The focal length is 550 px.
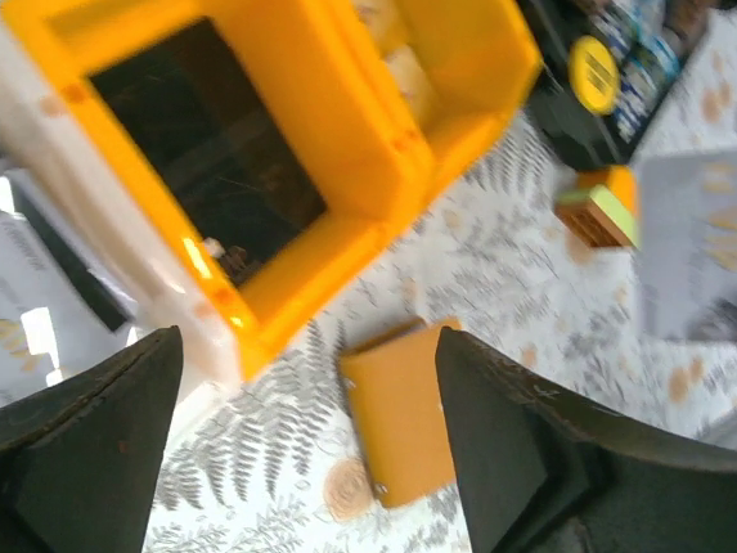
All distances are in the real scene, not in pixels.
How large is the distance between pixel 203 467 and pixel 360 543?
0.12 m

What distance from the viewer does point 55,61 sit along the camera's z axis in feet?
0.57

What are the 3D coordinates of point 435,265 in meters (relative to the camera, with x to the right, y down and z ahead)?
(0.045, -0.007, 0.388)

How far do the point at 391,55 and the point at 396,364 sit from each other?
194mm

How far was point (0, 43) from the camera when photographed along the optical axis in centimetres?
16.6

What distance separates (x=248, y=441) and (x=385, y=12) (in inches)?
10.65

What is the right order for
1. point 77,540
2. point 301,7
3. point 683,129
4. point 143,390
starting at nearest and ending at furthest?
point 77,540, point 143,390, point 301,7, point 683,129

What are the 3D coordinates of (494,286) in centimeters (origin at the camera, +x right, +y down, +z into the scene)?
(9.3, 0.7, 42.4)

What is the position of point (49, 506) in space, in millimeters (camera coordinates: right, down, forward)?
(-44, 32, 72)

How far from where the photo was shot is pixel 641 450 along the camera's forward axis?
0.07m

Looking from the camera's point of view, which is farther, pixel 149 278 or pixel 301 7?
pixel 301 7

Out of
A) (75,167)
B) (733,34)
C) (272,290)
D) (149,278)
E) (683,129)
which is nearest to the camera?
(75,167)

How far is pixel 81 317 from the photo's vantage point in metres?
0.25

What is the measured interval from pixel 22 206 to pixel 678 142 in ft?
1.97

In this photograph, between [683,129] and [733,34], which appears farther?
[733,34]

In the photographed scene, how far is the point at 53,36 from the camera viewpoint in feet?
0.57

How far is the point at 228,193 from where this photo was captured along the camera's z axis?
285 millimetres

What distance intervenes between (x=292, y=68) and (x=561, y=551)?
0.24m

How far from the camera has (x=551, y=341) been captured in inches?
18.34

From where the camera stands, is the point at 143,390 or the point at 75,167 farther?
the point at 75,167

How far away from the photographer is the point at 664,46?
44.8cm

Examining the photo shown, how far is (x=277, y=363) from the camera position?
314mm

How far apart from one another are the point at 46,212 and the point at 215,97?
4.00 inches
